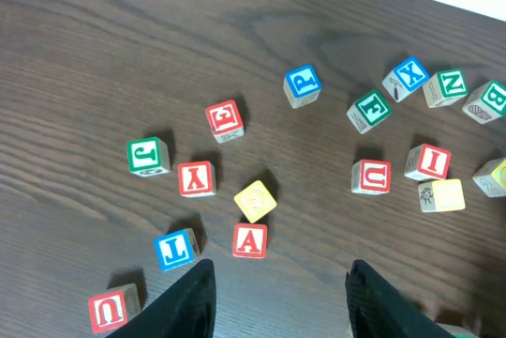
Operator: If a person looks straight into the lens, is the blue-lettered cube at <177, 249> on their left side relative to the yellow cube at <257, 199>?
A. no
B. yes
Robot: A
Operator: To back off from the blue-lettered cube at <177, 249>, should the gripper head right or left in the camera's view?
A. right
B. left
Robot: A
